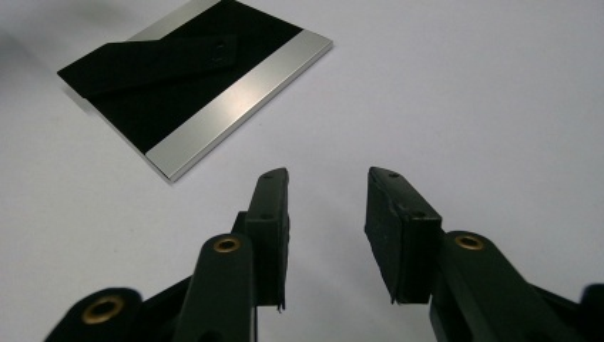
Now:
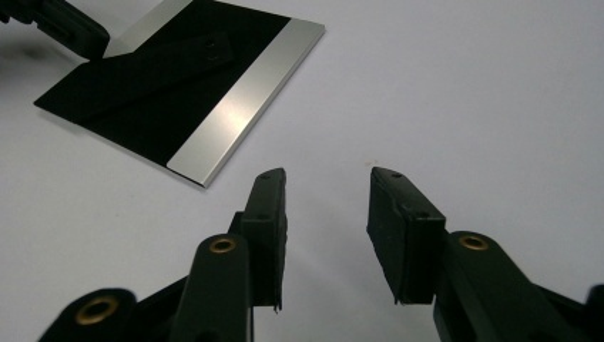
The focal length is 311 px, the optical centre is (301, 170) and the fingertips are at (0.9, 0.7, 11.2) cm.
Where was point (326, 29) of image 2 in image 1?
[335, 44]
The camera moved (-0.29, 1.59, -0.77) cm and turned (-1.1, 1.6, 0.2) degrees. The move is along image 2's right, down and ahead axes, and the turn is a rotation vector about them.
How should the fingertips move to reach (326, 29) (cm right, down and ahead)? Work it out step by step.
In image 1: (335, 44)
Lens distortion: small
Corrected for the turn = (335, 44) rotated by (1.1, -1.6, -0.2) degrees = (326, 37)
Shift in y = 37 − 29 = 8 px, too small to triangulate
Estimated depth ≈ 24.8 cm
Right of the camera ≈ 2.0 cm
Down from the camera ≈ -11.4 cm
From the fingertips = (right, down, depth) − fingertips = (2.0, -11.4, 24.8) − (0.9, 0.7, 11.2) = (1.1, -12.1, 13.6) cm
Would the fingertips close on that exact spot? no
